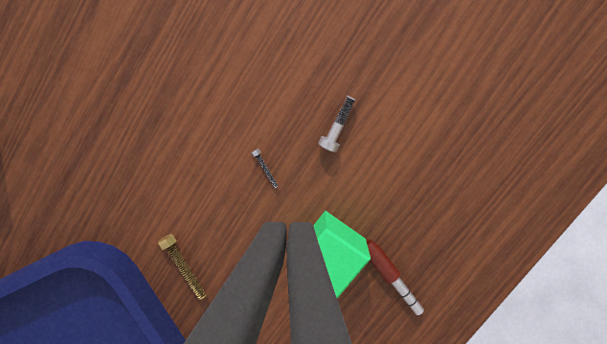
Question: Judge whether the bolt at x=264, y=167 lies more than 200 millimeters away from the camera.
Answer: yes

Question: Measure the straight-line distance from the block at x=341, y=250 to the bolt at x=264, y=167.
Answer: About 64 millimeters apart.

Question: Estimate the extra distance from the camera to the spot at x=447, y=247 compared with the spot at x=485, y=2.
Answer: Roughly 36 millimeters farther from the camera.

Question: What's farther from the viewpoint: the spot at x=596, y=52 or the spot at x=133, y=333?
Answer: The spot at x=133, y=333 is deeper.

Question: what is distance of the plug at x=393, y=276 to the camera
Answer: Somewhere near 259 millimeters.

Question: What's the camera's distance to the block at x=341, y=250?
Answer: Its depth is about 234 millimeters.

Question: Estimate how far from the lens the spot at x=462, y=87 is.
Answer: It's roughly 239 millimeters from the lens.

